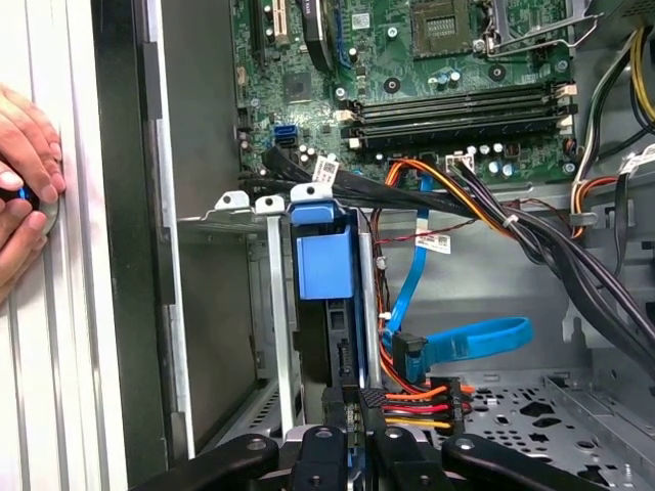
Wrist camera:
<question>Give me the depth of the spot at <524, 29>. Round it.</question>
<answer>29 cm</answer>
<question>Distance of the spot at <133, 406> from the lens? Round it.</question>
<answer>16 cm</answer>
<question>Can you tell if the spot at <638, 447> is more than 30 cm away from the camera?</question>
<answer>nope</answer>
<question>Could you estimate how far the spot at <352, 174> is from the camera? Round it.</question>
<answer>24 cm</answer>
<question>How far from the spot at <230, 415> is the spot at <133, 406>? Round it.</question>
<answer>10 cm</answer>
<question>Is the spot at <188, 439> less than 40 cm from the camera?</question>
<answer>yep</answer>
